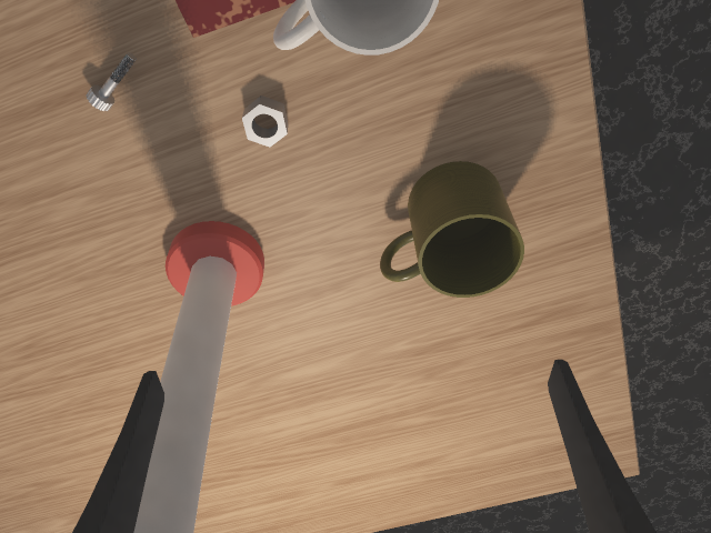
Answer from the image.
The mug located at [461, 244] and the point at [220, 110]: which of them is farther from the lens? The mug located at [461, 244]
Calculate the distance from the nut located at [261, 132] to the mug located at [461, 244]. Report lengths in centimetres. 20.9 cm
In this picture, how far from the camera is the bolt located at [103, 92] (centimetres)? 45.1 cm
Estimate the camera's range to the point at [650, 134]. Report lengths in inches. 46.4 in
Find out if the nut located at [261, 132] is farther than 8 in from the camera Yes
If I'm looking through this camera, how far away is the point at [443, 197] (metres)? 0.479 m
